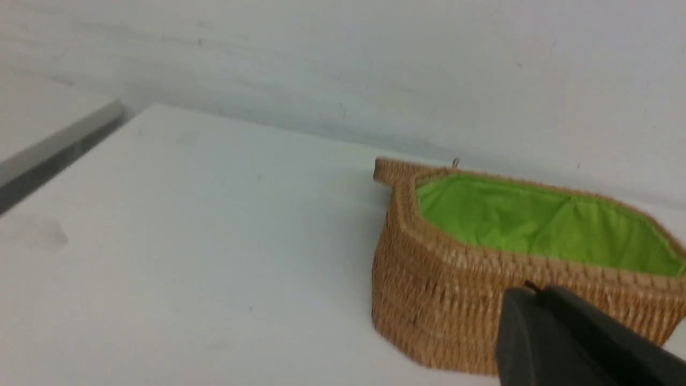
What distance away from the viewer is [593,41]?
2.219 ft

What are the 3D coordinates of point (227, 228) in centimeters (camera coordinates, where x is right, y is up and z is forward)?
(-13.0, -3.2, 53.2)

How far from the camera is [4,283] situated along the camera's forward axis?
408mm

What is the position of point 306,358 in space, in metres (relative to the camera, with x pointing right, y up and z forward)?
(-0.032, -0.131, 0.398)

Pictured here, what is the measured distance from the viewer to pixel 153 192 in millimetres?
564

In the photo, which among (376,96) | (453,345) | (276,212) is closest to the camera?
(453,345)

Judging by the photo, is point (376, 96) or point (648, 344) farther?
point (376, 96)

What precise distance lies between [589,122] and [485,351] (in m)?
0.491

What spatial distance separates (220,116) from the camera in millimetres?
792

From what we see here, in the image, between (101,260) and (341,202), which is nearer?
(101,260)

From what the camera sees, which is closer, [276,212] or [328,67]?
[276,212]

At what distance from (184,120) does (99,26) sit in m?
0.184

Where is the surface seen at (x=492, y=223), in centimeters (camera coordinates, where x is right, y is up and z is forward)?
(15.7, -2.6, 52.0)

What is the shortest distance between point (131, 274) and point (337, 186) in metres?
0.294

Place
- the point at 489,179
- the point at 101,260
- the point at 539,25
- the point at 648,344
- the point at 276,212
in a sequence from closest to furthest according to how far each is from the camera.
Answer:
the point at 648,344, the point at 101,260, the point at 489,179, the point at 276,212, the point at 539,25

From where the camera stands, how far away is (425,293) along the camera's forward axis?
38.5cm

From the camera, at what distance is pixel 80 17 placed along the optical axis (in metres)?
0.722

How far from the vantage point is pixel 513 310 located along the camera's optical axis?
10.5 centimetres

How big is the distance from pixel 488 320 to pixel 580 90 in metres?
0.480

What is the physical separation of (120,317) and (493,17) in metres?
0.588

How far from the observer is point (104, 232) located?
0.489 metres

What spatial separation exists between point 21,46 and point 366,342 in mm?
716

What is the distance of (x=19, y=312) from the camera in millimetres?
385
